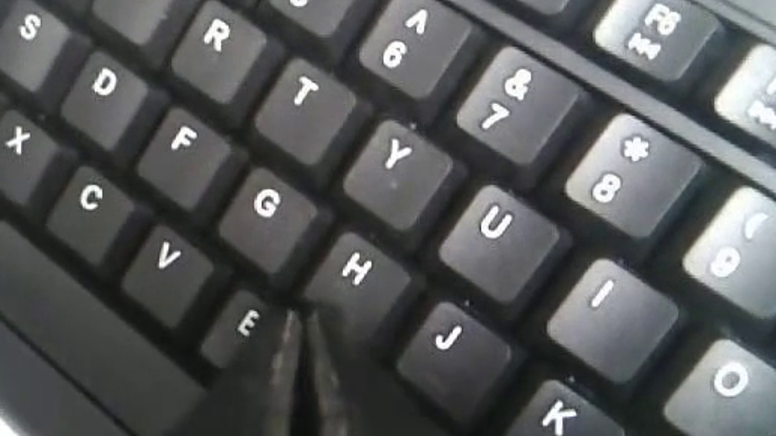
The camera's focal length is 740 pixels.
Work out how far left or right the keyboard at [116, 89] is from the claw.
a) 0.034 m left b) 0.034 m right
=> a
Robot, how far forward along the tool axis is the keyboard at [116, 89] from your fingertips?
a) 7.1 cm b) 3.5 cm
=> b
